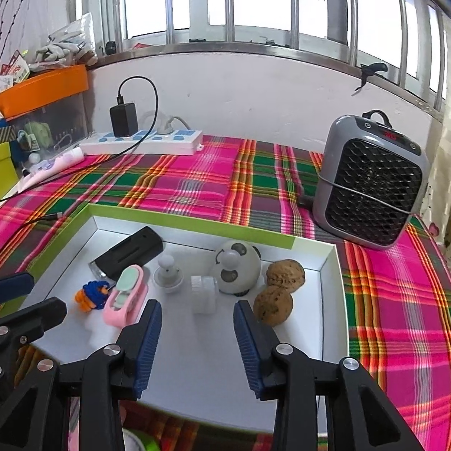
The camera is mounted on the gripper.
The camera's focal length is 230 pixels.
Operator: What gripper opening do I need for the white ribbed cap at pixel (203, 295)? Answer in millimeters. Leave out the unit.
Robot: 16
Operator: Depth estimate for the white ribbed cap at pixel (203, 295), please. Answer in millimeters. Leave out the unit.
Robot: 150
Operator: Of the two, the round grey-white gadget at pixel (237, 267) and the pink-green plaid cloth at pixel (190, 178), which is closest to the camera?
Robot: round grey-white gadget
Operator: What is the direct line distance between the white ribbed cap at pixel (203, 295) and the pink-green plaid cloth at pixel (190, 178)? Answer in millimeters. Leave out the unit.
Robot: 206
